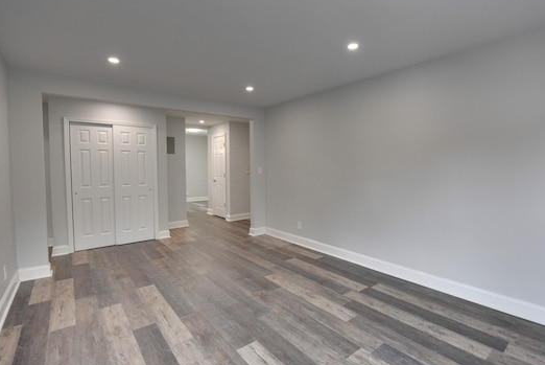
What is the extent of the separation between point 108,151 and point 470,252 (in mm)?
5217

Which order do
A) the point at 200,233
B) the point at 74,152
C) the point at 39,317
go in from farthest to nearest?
the point at 200,233 > the point at 74,152 > the point at 39,317

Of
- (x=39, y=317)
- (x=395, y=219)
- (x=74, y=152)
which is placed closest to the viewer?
(x=39, y=317)

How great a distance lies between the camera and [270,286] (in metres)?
3.19

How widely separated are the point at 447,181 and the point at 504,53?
131cm

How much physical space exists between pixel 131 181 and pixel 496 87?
5190mm

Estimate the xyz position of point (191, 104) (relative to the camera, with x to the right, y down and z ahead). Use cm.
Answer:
(-136, -133, 465)

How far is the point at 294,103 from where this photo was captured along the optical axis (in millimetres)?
4796

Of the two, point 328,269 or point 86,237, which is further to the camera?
point 86,237

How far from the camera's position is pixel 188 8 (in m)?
2.05

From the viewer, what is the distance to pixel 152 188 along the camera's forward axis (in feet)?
16.5

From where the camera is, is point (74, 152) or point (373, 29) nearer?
point (373, 29)

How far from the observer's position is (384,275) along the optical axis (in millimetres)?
3448

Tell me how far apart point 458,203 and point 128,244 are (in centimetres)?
494

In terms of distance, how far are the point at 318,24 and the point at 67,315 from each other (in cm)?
344

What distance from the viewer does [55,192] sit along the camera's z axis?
13.9ft

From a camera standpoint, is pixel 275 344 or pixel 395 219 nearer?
pixel 275 344

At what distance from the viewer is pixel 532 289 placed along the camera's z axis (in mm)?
2413

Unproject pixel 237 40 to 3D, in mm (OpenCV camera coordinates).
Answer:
(-326, -1341, 2557)

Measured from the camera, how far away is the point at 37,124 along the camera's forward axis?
136 inches

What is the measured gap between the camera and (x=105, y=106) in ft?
14.8

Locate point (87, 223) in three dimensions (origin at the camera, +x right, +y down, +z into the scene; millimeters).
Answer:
(-2943, 640, 4479)

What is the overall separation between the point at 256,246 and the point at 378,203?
2.19 meters
